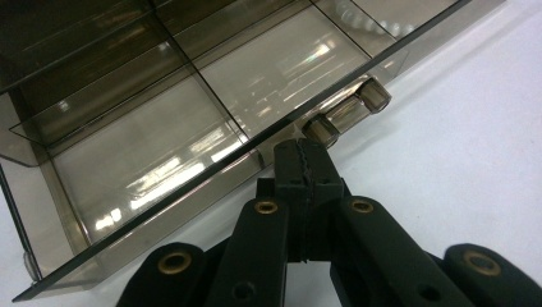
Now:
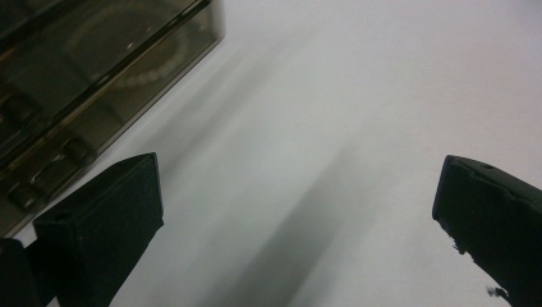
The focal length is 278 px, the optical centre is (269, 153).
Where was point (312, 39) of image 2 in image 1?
out of view
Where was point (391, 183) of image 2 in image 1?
out of view
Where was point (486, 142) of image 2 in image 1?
out of view
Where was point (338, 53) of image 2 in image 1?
out of view
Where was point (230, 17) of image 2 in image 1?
out of view
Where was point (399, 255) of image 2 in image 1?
out of view
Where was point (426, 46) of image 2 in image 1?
out of view
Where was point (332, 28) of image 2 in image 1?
out of view
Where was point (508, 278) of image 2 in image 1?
on the gripper
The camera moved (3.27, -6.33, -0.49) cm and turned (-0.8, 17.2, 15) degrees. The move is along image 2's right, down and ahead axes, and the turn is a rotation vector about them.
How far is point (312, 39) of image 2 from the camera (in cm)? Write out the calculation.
In image 1: out of view, so can't triangulate
Depth by eye: about 18.3 cm
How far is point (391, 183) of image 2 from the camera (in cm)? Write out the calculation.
In image 1: out of view, so can't triangulate
Depth by eye: about 15.1 cm
